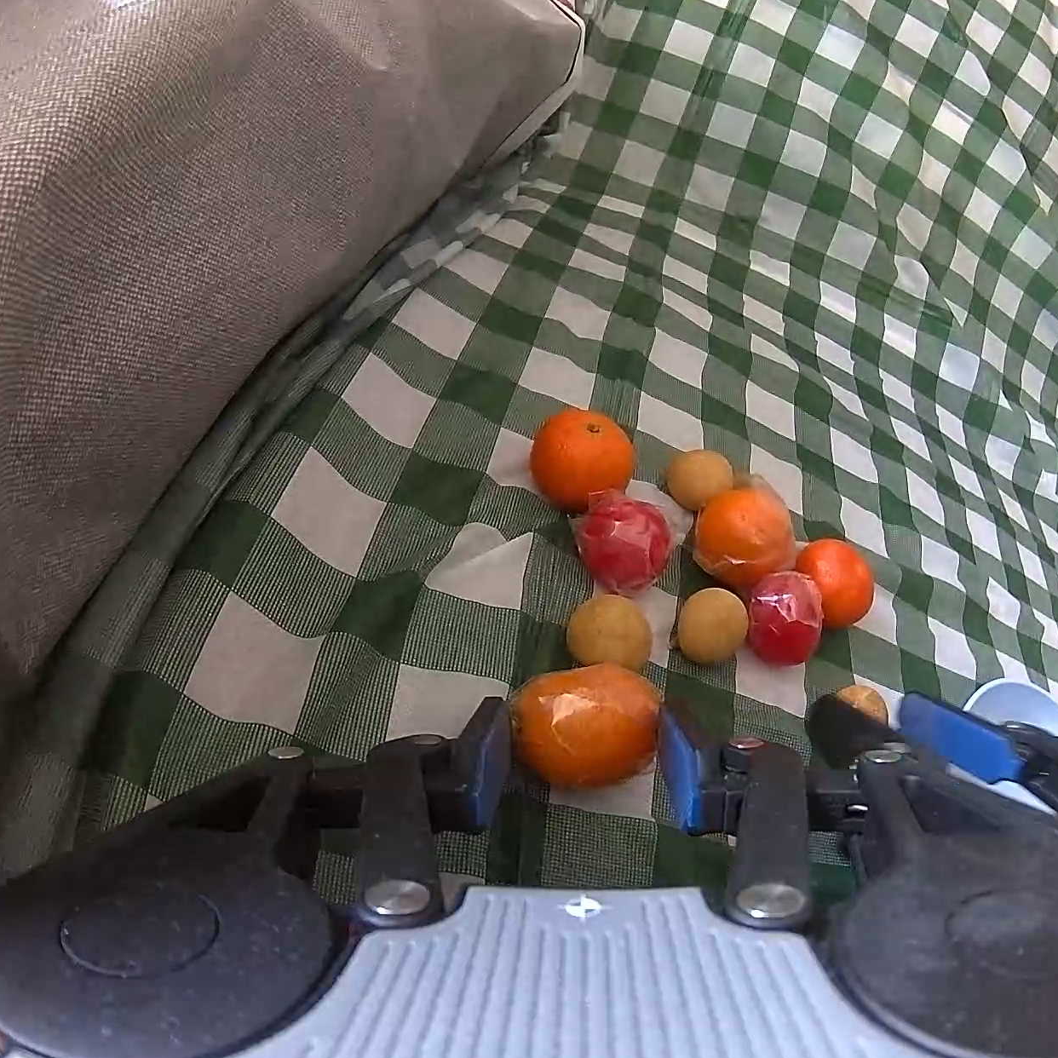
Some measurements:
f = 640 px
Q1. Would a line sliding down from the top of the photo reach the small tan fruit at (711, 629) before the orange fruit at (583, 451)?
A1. No

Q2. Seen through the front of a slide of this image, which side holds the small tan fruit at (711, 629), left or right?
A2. Right

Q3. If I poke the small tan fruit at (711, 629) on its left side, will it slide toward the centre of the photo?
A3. No

